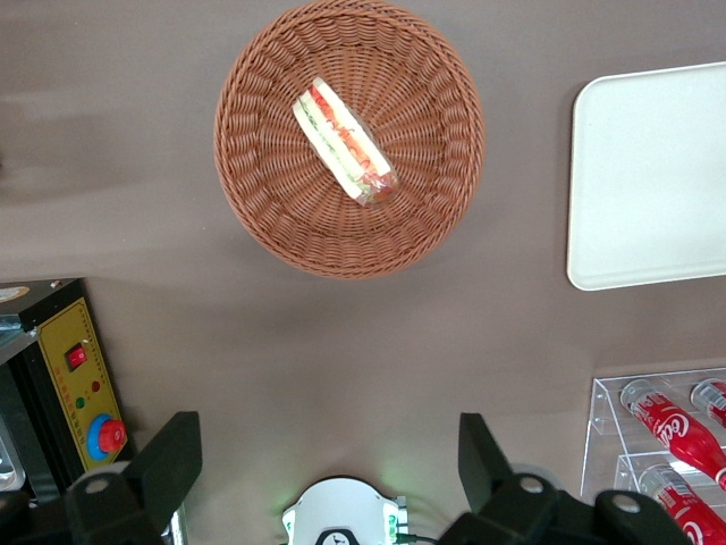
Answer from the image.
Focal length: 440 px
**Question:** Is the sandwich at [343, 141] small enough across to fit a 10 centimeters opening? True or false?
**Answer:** true

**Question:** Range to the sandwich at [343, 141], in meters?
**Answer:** ~0.433 meters

